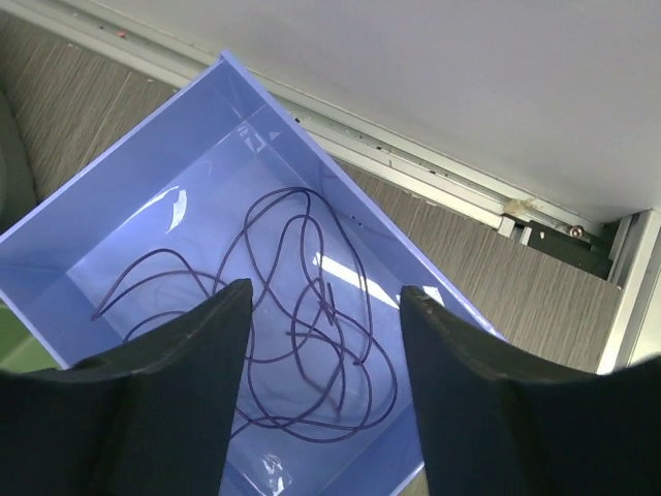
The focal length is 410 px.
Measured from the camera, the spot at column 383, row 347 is 0.26 meters away.
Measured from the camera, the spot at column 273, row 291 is 0.27 meters away.
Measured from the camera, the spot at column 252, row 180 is 0.28 meters away.
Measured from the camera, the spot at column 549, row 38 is 0.18 meters away.
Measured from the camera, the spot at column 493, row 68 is 0.22 meters away.
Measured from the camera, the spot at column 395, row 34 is 0.22 meters away.
